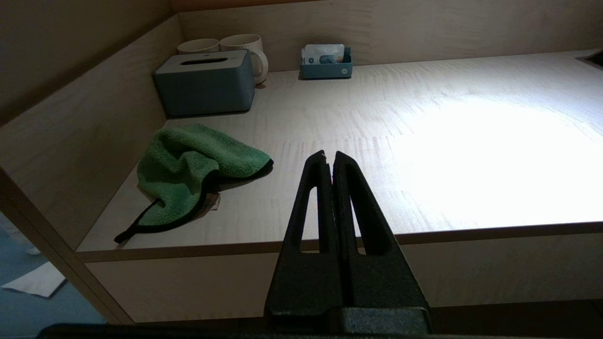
| point (346, 56) distance to camera | 27 inches. |
| deeper object, point (237, 138) vs point (432, 290) | Point (237, 138). |
| straight-line distance point (237, 138) to point (346, 56) | 13 inches. |
| Distance (point (209, 61), point (555, 286)) | 25 inches. |
